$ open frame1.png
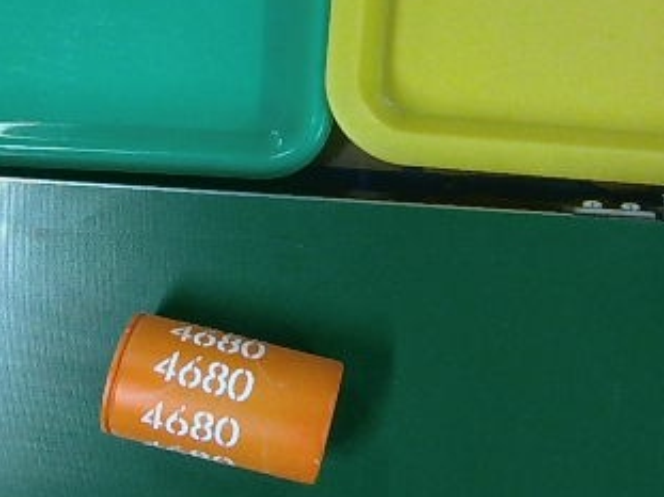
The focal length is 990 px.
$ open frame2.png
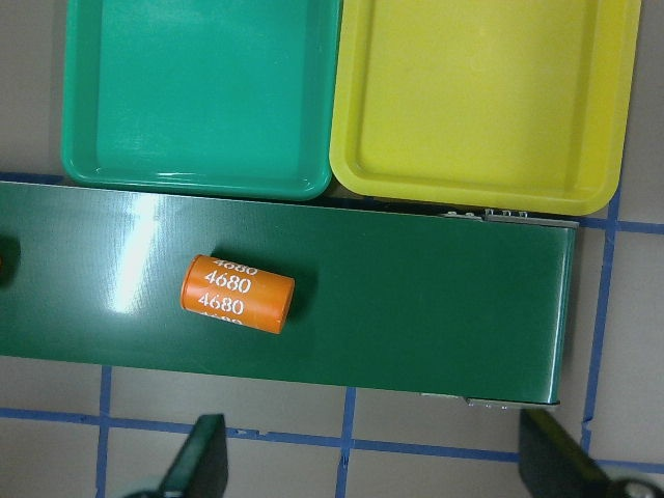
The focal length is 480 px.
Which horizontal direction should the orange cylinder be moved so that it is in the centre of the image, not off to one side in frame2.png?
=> Right
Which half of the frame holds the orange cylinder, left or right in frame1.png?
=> Left
